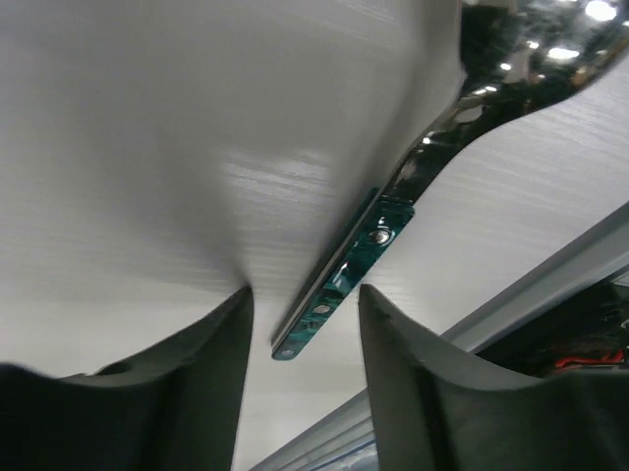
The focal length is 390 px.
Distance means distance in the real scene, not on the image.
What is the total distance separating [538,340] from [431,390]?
178 millimetres

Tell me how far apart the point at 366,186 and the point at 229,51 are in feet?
0.167

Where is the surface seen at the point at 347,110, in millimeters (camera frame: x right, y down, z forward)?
(8, -30, 89)

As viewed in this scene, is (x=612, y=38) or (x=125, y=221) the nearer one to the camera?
(x=612, y=38)

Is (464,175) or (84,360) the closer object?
(464,175)

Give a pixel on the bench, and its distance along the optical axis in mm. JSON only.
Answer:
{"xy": [129, 147], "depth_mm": 90}

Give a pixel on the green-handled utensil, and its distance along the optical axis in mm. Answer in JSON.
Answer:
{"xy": [344, 280], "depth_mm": 132}

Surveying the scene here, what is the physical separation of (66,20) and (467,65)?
0.244ft

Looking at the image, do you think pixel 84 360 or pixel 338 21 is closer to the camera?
pixel 338 21

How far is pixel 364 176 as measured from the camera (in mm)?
105

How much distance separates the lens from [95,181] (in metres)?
0.097

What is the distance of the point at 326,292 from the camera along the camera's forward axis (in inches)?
5.43

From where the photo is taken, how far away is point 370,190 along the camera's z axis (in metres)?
0.110

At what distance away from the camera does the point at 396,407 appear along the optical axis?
0.085 metres

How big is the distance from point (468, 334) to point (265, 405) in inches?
5.76

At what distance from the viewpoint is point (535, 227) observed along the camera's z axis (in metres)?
0.135

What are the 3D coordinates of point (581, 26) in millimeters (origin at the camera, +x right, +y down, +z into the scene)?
(47, -38, 67)

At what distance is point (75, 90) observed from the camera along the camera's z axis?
78 millimetres

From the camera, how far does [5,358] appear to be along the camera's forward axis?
16.6 centimetres
